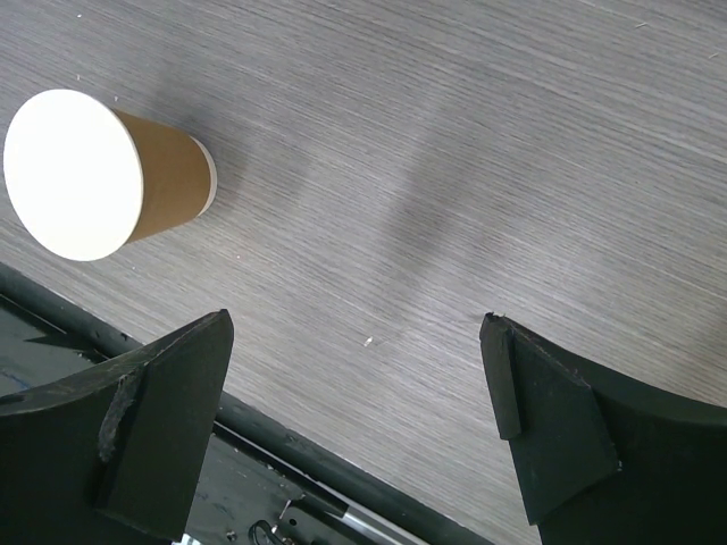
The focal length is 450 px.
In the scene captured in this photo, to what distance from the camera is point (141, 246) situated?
0.339 m

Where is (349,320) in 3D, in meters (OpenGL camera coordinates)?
(-0.011, -0.034, -0.309)

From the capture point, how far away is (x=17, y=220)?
14.35 inches

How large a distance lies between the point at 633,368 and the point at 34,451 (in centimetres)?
29.6

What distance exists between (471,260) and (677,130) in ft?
0.426

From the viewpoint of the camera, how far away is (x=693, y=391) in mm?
262

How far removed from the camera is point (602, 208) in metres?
0.254

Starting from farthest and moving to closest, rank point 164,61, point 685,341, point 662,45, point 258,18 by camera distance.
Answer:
point 164,61 → point 258,18 → point 685,341 → point 662,45

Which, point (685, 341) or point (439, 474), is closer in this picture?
point (685, 341)

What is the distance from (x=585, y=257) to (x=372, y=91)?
0.163 meters

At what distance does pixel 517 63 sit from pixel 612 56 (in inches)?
1.94

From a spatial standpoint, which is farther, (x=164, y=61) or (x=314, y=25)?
(x=164, y=61)

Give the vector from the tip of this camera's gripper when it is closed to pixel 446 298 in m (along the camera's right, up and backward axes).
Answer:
(0.056, 0.001, -0.139)

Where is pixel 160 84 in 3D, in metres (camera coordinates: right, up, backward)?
(-0.142, 0.131, -0.307)

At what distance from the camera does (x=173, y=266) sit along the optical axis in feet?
1.101

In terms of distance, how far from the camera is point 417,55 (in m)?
0.262

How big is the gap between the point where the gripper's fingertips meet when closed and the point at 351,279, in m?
0.153

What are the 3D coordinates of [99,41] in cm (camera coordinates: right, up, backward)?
(-18.9, 16.4, -31.2)

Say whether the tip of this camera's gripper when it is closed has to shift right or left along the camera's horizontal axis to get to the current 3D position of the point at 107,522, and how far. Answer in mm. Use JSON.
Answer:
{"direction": "left", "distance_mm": 45}

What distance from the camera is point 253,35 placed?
284mm

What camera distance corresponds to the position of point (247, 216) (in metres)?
0.312

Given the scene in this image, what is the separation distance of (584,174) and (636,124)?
0.036 m

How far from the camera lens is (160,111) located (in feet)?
1.022

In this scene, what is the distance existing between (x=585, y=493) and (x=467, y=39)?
245mm

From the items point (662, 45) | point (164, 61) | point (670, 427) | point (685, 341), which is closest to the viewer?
point (670, 427)

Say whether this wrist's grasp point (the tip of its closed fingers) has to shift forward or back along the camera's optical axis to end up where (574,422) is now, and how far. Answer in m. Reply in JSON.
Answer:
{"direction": "back", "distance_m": 0.060}

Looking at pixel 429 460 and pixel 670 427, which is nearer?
pixel 670 427
